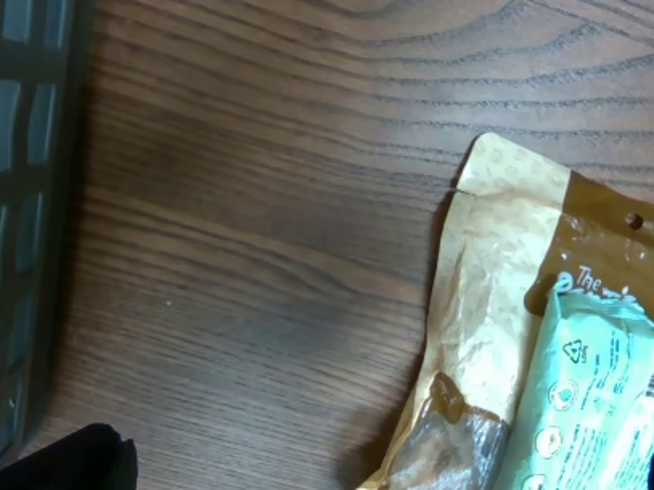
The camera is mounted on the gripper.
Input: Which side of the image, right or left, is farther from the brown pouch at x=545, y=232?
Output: left
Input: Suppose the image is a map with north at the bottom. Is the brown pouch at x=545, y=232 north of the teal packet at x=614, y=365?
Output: no
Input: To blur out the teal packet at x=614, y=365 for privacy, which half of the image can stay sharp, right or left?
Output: left
